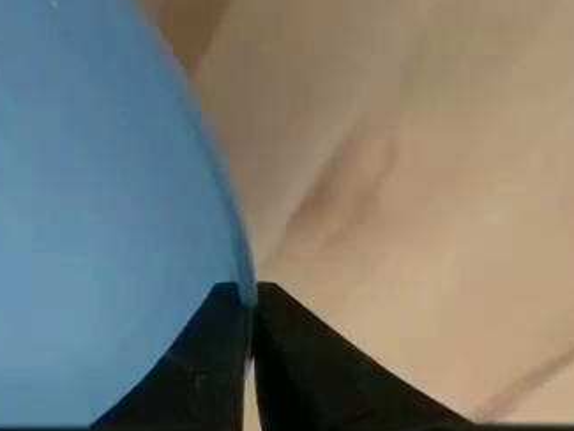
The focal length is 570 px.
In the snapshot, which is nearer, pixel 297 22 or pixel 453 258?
pixel 297 22

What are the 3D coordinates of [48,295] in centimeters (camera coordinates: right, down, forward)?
(-5.9, 2.0, 13.4)

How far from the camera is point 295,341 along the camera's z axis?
0.080 metres

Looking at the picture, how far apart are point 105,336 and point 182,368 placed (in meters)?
0.075

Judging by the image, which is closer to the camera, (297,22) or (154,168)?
(154,168)

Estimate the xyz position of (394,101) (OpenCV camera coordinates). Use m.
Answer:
(0.026, -0.028, 0.147)

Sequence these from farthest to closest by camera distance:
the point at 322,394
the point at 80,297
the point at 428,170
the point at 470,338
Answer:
the point at 470,338 → the point at 428,170 → the point at 80,297 → the point at 322,394

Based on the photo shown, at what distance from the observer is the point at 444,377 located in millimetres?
195

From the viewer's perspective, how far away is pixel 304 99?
14.9cm

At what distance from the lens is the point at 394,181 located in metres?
0.159

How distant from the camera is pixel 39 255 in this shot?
0.420ft

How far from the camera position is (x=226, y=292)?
100 millimetres

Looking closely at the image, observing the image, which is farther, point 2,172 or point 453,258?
point 453,258

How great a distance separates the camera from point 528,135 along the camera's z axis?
148mm

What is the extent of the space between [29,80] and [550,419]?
18.8 cm

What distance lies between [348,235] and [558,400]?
8.8 centimetres

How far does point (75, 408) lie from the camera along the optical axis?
0.147 meters

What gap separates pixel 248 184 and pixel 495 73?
69 millimetres

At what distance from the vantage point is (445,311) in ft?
0.592

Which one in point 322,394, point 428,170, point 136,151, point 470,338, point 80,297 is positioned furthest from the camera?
point 470,338

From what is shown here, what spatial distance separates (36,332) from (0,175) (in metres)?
0.046

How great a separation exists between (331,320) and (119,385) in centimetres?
7.4

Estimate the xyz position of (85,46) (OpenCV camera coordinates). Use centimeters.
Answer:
(-3.4, -2.9, 9.2)
